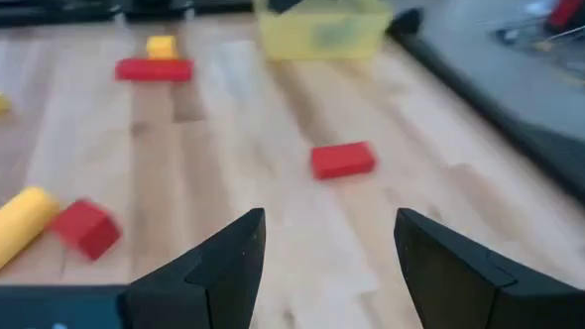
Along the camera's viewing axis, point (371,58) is 0.493 metres out.
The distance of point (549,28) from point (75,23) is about 3.565 metres.
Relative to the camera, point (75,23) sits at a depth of 0.521 metres.
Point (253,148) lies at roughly 0.340 metres from the camera.
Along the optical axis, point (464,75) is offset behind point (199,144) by 0.101 metres.
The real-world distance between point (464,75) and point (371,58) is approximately 0.134 metres.
